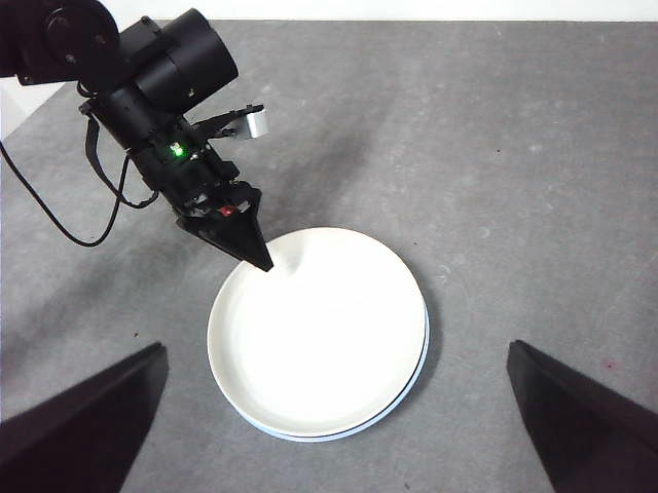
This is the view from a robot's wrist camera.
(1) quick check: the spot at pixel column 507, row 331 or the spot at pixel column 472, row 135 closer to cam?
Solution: The spot at pixel column 507, row 331
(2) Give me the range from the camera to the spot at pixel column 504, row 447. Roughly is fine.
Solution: 37 centimetres
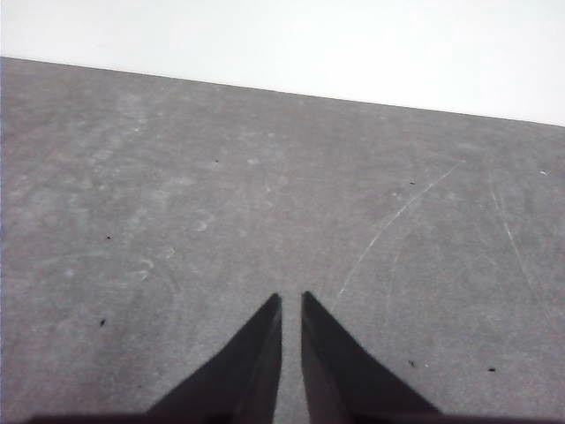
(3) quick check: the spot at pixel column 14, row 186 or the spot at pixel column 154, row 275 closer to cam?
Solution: The spot at pixel column 154, row 275
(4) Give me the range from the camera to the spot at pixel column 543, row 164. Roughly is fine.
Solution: 55 centimetres
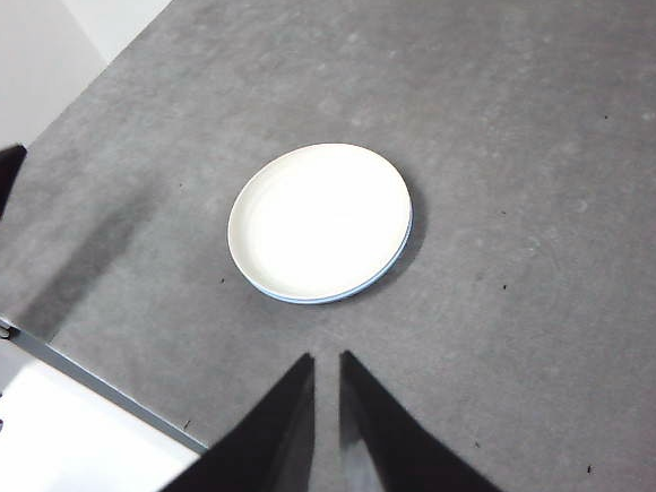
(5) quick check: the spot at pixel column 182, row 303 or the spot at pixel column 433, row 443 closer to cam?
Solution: The spot at pixel column 433, row 443
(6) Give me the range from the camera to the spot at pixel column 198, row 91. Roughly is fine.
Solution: 78 centimetres
